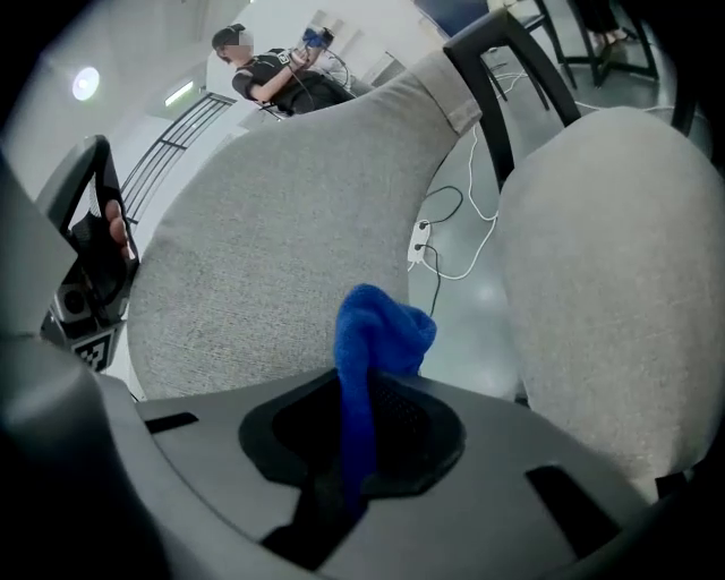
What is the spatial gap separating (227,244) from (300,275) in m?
0.074

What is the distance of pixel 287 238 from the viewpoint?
0.151 meters

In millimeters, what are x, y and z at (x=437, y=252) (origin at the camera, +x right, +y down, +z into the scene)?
(368, -159, 774)

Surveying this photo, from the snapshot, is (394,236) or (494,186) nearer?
(394,236)

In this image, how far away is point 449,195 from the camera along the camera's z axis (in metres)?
0.801

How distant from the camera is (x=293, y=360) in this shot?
0.140 metres

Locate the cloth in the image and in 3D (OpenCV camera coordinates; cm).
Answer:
[380,334], at (1.2, 3.1, 10.6)

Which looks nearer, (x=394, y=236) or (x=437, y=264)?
(x=394, y=236)

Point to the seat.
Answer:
[612,262]

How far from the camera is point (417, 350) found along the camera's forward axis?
0.356 ft

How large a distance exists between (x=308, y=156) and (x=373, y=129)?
0.279 ft

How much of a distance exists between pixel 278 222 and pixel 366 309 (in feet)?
0.394

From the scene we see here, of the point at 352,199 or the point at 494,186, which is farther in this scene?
the point at 494,186

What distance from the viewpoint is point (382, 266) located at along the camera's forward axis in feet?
0.603

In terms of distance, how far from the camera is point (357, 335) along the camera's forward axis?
0.329 feet

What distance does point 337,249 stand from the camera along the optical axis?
0.167 metres

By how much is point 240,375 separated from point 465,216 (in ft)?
3.018

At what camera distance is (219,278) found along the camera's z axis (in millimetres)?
123

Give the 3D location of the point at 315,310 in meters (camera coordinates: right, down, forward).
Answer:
(-0.042, 0.024, 0.153)
